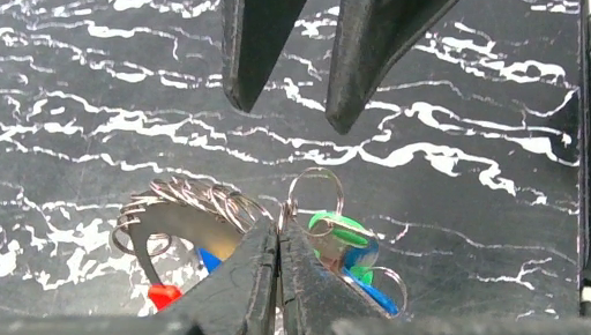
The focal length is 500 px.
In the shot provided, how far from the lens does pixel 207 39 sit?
44.2 cm

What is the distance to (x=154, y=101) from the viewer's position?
0.391m

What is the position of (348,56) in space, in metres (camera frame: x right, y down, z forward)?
(0.014, -0.030, 0.137)

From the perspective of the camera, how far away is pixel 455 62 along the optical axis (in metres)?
0.385

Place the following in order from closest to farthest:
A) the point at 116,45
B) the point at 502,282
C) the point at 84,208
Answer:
the point at 502,282 → the point at 84,208 → the point at 116,45

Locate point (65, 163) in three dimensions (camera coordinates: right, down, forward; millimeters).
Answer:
(-165, -3, 353)

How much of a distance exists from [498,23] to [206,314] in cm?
40.8

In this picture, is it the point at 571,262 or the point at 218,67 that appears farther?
the point at 218,67

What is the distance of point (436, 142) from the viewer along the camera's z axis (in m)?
0.332

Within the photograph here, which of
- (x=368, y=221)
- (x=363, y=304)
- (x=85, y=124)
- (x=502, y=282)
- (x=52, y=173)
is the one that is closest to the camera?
(x=363, y=304)

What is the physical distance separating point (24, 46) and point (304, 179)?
32.3 centimetres

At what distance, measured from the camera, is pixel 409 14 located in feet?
0.523

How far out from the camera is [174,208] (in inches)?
6.84

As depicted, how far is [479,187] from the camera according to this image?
303 mm

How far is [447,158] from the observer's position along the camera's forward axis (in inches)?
12.65

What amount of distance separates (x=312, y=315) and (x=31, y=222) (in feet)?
0.976

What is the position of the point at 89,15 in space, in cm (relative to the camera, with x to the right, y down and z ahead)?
(-20.6, -15.2, 49.4)

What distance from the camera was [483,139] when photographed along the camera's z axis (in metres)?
0.330

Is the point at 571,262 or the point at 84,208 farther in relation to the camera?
the point at 84,208

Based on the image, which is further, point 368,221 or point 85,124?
point 85,124

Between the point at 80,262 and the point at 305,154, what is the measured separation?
15.6 centimetres

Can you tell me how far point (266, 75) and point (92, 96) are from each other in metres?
0.278

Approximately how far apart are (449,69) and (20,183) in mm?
323
